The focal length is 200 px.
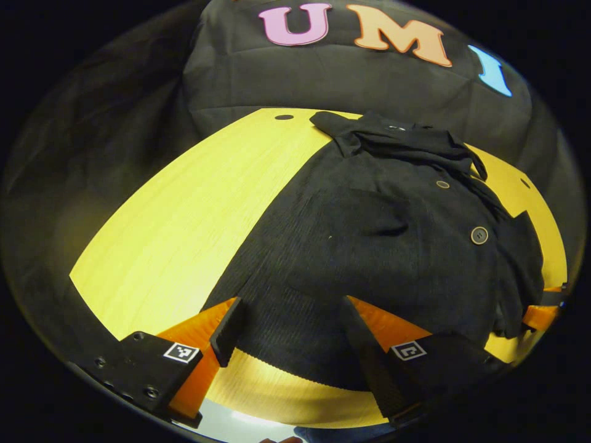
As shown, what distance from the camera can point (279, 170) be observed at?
27.3 centimetres

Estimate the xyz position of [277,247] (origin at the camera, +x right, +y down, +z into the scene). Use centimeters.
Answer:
(-1.6, 2.6, 17.4)

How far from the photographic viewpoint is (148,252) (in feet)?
0.578

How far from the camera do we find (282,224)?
0.193 meters

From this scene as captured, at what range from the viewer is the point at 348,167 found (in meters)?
0.261

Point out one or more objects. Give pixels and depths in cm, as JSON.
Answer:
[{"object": "cardigan", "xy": [389, 246], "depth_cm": 16.7}]

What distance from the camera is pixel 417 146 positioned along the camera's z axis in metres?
0.247

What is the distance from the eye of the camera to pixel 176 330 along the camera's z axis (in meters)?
0.080

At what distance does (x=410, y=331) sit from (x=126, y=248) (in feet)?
1.002

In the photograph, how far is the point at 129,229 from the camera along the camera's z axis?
20.3cm

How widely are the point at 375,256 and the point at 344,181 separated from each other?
4.71 inches

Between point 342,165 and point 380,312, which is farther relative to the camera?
point 342,165

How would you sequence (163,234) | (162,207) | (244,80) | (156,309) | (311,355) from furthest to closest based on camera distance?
(244,80) > (162,207) > (163,234) > (156,309) > (311,355)

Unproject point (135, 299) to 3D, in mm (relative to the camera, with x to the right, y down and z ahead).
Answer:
(-164, 91, 133)

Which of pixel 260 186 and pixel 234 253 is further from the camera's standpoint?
pixel 260 186

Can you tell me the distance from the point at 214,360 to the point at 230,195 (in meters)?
0.212

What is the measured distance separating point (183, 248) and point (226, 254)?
5.2 centimetres

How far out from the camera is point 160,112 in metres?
0.511
